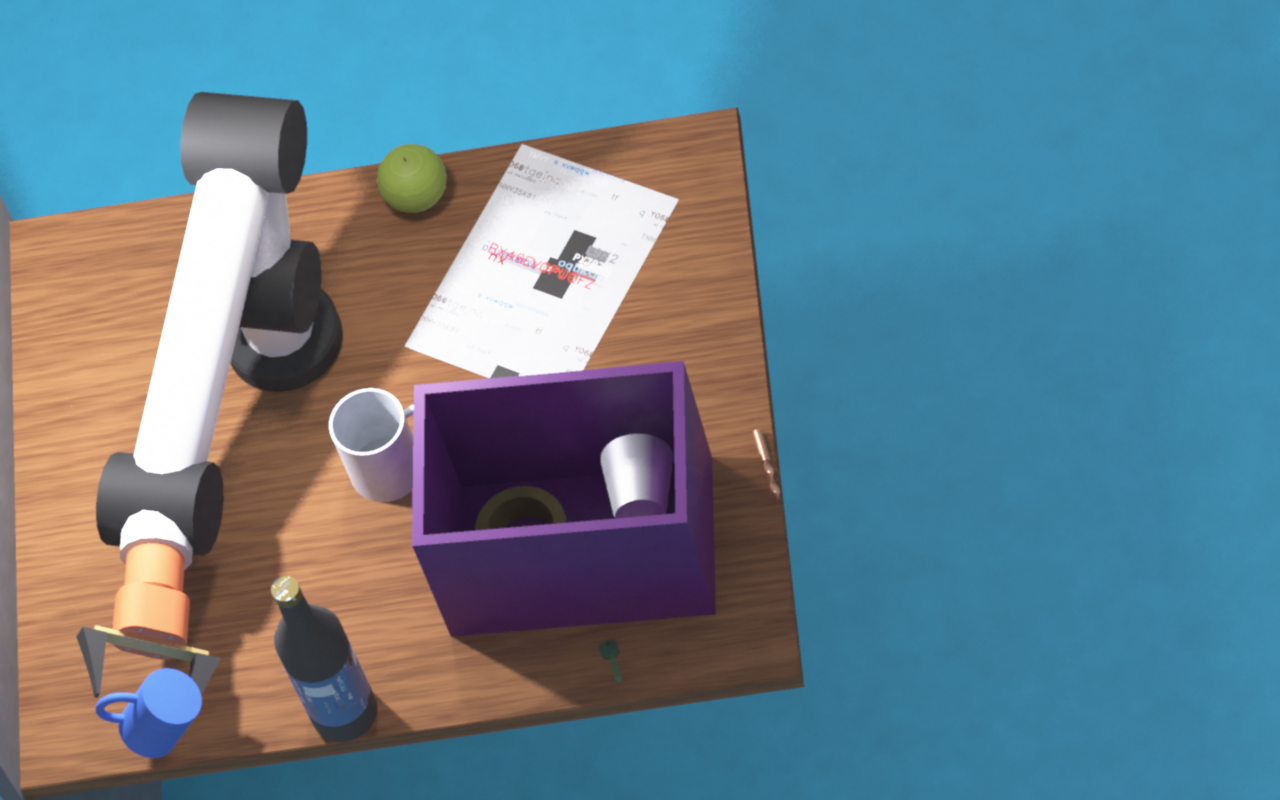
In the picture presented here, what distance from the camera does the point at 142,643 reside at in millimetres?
5259

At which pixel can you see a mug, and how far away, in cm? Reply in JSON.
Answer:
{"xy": [155, 712], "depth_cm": 517.7}

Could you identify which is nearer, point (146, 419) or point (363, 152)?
point (146, 419)

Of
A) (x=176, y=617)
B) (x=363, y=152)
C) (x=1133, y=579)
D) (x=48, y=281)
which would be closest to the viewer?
(x=176, y=617)

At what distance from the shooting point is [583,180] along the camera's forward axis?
18.467ft

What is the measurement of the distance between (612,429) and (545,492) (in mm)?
109

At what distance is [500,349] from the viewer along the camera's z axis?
5.533 meters

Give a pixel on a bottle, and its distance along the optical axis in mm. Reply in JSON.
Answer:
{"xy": [322, 665], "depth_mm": 5157}

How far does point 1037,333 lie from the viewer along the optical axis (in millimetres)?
6236

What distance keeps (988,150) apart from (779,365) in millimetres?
418

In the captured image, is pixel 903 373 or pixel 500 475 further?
pixel 903 373

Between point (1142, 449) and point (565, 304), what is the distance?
0.948m

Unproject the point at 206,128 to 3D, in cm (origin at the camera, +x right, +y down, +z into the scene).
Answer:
(-48.2, -30.2, 532.1)

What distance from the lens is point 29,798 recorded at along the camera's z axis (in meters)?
5.370

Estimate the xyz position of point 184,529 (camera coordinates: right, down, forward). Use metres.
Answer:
(-0.506, 0.144, 5.315)

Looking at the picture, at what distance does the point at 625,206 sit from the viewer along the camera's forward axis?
560.2cm

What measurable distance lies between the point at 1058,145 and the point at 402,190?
3.770 feet

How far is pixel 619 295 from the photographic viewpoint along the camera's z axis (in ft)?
18.187

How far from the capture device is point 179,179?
21.543 feet
